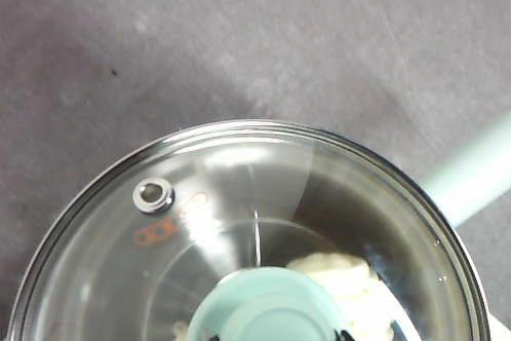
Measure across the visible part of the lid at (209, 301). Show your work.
True size: about 15.2 cm
Endpoints: (16, 301), (483, 301)
Size in the image = 483 - 16 = 467 px
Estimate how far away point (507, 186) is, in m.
0.220
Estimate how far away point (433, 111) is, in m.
0.345
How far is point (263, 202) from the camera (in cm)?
17.3
